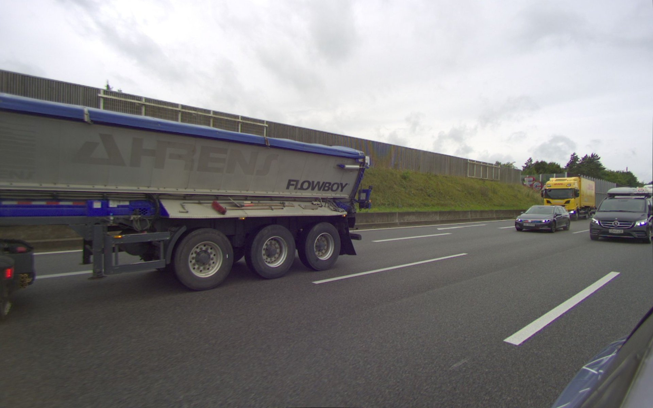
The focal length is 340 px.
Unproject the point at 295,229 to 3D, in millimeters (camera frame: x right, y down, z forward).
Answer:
(-550, 579, 6981)

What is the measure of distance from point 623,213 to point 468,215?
1448cm

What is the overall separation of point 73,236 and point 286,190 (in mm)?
3839

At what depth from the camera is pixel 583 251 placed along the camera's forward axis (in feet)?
34.5

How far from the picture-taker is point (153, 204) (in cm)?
574

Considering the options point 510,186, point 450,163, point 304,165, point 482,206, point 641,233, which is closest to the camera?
point 304,165

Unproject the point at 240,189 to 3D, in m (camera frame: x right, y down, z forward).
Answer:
(-1.61, -0.20, 6.67)

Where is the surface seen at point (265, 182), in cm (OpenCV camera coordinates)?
(-117, -35, 698)

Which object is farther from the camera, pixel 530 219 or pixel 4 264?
pixel 530 219

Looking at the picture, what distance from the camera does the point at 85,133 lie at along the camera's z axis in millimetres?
4801

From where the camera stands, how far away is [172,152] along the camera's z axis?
5618 millimetres

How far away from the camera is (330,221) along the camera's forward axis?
7.63 metres

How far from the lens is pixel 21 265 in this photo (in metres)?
4.38

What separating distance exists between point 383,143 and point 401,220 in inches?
549

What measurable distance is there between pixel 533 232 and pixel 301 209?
1524 cm

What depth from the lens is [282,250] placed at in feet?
22.8

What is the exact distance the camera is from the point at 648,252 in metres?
10.5

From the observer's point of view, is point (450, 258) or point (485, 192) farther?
point (485, 192)

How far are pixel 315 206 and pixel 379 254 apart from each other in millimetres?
3004

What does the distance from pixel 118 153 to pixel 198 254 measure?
211 cm

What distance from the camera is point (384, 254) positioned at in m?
9.57

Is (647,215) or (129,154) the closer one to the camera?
(129,154)

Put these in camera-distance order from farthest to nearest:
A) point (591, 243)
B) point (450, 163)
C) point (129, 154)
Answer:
point (450, 163) → point (591, 243) → point (129, 154)
